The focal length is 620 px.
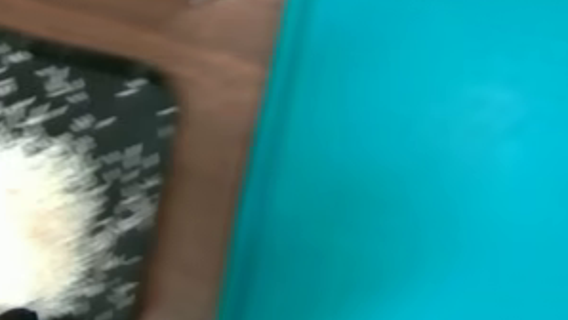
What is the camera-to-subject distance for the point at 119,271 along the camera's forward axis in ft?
1.273

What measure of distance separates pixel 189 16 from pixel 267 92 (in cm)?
6.9

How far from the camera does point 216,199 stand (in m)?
0.384

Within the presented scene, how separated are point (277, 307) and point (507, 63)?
204 millimetres

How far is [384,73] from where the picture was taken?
371 millimetres

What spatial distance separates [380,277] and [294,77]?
13.2 centimetres

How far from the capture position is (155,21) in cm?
38.4

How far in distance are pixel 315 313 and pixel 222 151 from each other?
0.372ft

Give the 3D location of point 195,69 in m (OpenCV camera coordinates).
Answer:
(-0.053, -0.056, 0.383)

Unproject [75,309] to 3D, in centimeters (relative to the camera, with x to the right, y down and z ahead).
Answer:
(-12.4, 8.9, 39.1)

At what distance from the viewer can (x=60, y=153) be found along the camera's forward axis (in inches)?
15.30

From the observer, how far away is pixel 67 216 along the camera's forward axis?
0.389m

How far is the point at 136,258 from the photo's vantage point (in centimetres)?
38.7

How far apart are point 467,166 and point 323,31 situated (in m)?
0.121

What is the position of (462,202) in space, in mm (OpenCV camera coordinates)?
(109, 26, 371)

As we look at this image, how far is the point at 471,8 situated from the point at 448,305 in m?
0.182

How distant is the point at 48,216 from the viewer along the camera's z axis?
39.0 centimetres

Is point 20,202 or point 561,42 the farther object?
point 20,202

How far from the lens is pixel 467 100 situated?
1.207ft

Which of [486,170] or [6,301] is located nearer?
[486,170]
